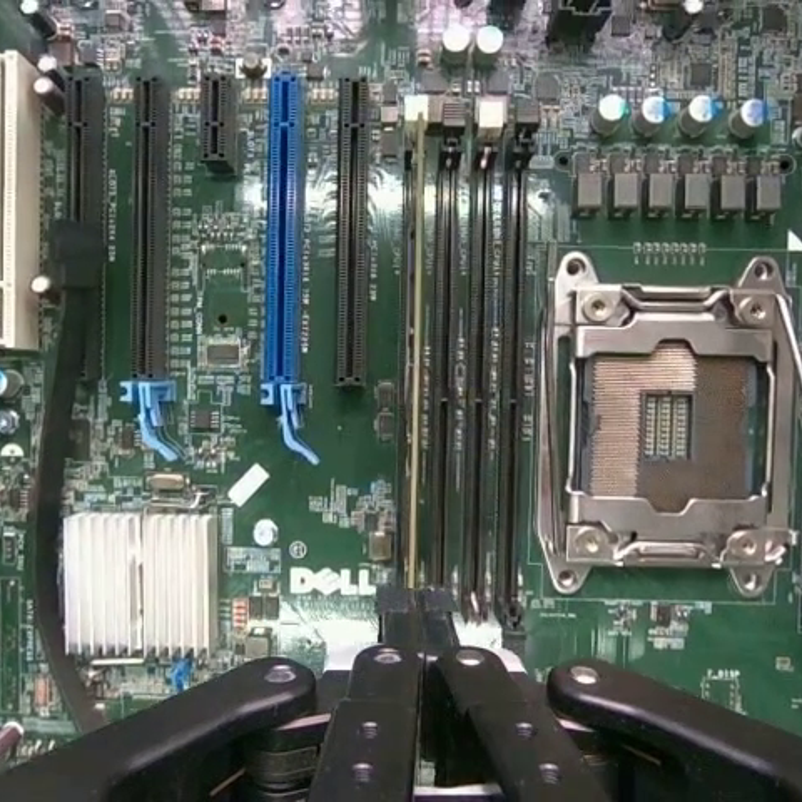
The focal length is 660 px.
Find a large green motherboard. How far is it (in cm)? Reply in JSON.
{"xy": [413, 485], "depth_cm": 19.7}
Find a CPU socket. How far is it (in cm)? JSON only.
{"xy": [665, 438], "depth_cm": 19.6}
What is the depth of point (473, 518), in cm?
19.8
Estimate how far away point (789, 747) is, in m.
0.082
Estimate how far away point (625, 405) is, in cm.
19.6
